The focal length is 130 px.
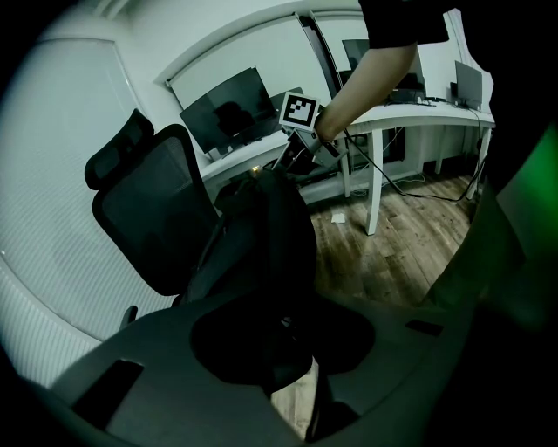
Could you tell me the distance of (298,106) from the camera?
19.0cm

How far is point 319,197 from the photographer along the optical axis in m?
1.482

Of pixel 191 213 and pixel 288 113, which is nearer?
pixel 288 113

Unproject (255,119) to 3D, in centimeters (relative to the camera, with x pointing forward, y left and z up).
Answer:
(77.0, 16.0, 70.1)

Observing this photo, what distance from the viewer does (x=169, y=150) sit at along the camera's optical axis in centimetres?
34.2

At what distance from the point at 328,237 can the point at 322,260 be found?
0.229 m

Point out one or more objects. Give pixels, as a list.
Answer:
- black bag (281, 237)

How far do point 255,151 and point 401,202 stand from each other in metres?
1.317

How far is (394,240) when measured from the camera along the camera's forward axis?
780 millimetres

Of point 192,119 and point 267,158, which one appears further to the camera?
point 192,119

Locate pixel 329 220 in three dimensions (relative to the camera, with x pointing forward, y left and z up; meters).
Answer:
(1.207, -0.472, 0.006)

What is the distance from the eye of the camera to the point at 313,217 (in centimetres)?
131.4

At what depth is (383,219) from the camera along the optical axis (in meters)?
0.944

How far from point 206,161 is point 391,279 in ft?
6.041

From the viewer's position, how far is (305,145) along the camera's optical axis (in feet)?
0.761

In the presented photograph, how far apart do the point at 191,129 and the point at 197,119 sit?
0.098 metres

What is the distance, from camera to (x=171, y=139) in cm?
33.3

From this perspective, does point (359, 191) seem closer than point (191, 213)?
No
